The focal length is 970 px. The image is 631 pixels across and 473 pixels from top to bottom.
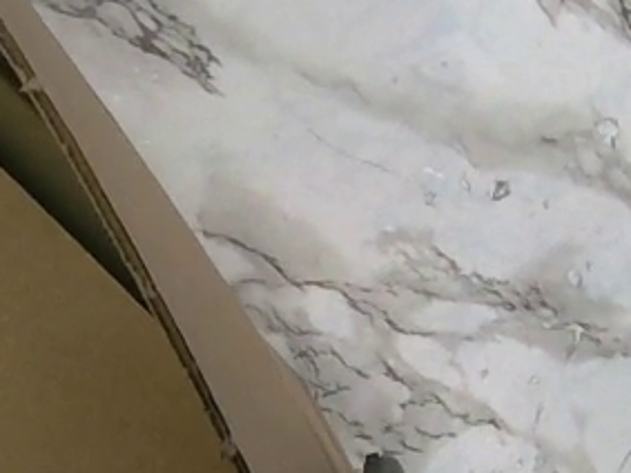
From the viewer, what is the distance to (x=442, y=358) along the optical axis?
33.7 centimetres

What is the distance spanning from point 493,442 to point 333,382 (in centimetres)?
6.3

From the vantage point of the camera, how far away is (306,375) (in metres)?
0.330

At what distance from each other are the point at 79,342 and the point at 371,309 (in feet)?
0.654

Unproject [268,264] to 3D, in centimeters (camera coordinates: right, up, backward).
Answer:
(-1.5, -1.0, -33.0)

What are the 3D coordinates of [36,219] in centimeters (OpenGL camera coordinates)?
(-4.0, 0.2, -14.2)

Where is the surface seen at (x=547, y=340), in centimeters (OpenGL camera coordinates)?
(8.3, -3.7, -34.2)

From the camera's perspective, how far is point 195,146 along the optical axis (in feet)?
1.074

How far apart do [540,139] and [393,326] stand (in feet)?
0.276

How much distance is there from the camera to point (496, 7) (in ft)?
1.121

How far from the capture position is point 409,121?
13.26 inches

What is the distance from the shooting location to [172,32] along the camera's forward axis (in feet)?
1.073

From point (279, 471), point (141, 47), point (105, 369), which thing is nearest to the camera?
point (279, 471)

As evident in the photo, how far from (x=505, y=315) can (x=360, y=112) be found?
0.285 ft

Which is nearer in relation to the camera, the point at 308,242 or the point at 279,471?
the point at 279,471

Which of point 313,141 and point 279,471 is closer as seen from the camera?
point 279,471

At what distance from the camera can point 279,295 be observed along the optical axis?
0.330 meters

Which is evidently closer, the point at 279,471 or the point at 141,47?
the point at 279,471

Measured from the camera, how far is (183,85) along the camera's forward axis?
1.073 feet

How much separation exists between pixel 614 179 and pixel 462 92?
0.208 feet

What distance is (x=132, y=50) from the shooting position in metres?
0.325

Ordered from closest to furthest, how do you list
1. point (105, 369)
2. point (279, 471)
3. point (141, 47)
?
point (279, 471) → point (105, 369) → point (141, 47)
